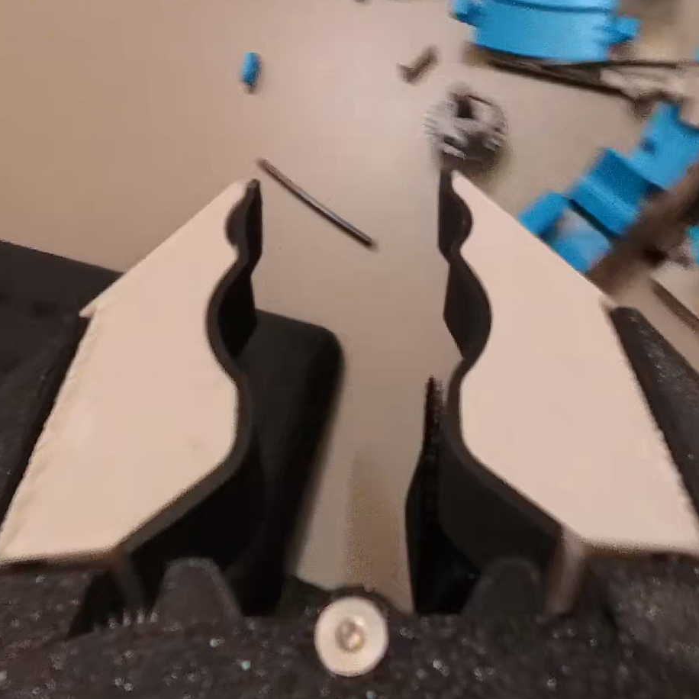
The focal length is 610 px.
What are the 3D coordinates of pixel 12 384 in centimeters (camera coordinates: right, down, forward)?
(-4.4, 0.3, 8.3)

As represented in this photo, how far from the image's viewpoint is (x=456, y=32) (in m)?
0.243

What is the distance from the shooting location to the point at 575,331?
8.9 centimetres

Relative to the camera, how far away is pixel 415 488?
21.9 centimetres

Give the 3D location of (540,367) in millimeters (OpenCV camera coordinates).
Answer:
(26, 1, 84)

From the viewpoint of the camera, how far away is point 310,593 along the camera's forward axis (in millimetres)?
223

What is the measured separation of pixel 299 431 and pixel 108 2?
233mm

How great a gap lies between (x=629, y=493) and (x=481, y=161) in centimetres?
18.4

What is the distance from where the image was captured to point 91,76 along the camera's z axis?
27.5 cm

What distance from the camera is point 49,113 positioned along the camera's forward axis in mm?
276

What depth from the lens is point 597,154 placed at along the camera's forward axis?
22.4cm

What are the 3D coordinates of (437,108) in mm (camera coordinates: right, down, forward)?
(35, -95, 225)

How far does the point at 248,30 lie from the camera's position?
0.864 feet

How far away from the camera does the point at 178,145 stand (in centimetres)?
26.0
